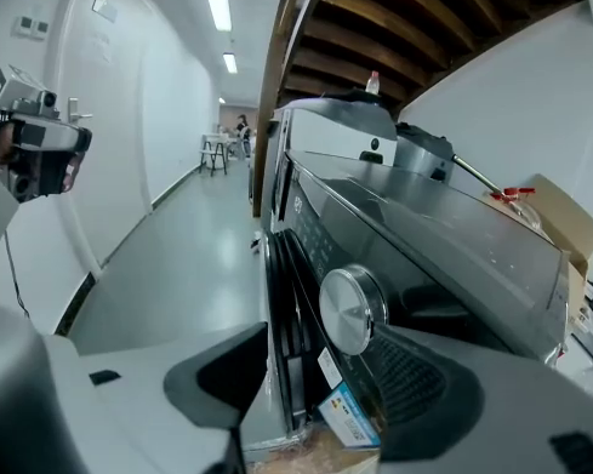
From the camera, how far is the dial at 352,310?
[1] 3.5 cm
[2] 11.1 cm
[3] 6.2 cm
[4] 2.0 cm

2

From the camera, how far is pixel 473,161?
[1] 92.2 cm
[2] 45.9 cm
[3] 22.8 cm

1

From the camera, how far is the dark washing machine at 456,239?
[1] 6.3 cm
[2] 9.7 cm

2

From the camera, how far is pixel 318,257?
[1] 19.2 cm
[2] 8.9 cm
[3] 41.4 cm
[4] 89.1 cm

1

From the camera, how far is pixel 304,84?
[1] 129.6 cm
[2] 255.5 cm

1

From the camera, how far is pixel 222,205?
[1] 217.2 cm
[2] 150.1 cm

1

